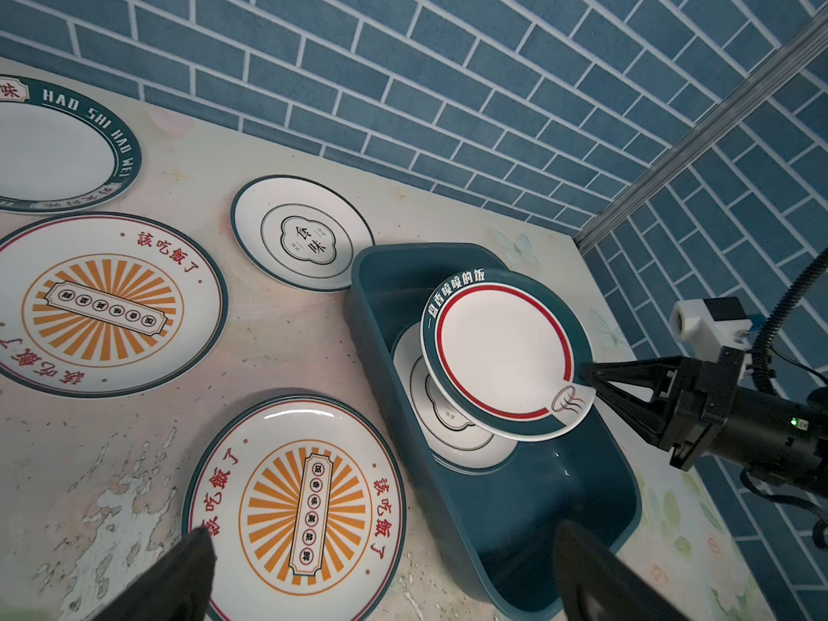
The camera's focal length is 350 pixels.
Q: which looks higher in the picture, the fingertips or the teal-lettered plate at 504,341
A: the teal-lettered plate at 504,341
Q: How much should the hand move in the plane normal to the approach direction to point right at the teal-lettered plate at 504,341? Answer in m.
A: 0.13 meters to the right and 0.08 meters down
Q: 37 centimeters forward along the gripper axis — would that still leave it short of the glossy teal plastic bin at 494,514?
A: no
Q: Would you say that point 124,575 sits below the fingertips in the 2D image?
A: yes
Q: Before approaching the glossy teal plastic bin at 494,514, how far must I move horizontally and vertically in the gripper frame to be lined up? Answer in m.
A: 0.12 meters to the right and 0.24 meters down
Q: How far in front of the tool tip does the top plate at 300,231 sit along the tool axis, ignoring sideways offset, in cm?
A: 40 centimeters
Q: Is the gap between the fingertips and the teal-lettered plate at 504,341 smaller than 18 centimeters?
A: no
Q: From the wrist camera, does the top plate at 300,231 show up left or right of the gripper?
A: left
